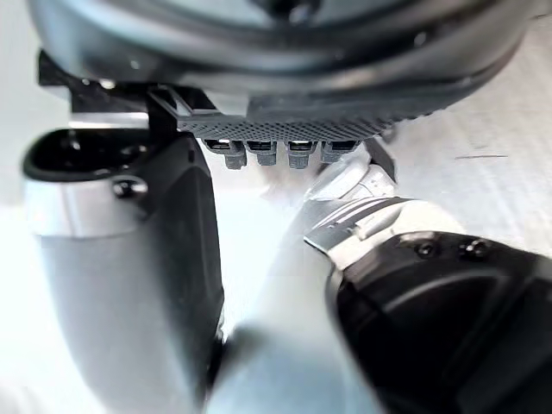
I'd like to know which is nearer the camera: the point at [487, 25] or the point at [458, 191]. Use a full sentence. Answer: Of the two, the point at [487, 25] and the point at [458, 191], the one nearest the camera is the point at [487, 25].
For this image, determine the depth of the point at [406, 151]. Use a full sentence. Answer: The camera is separated from the point at [406, 151] by 62.8 cm.
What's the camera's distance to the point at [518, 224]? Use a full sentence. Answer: In camera coordinates, the point at [518, 224] has a depth of 60.6 cm.
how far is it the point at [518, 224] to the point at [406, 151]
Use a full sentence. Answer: In the real scene, the point at [518, 224] and the point at [406, 151] are separated by 31.1 cm, point to point.
